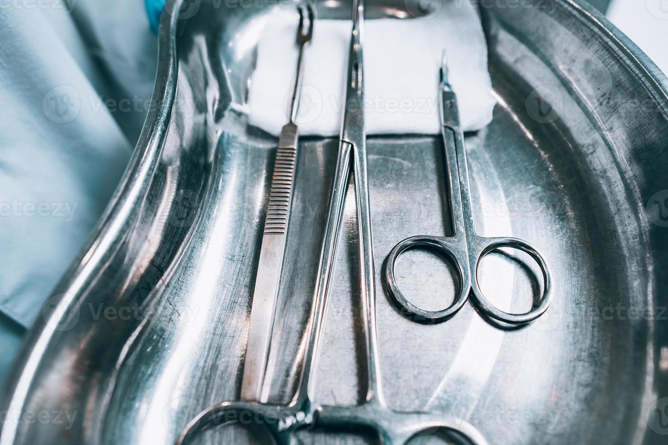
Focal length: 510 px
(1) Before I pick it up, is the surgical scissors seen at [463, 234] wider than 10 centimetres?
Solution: no
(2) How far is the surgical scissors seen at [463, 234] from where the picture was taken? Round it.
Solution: 18 centimetres
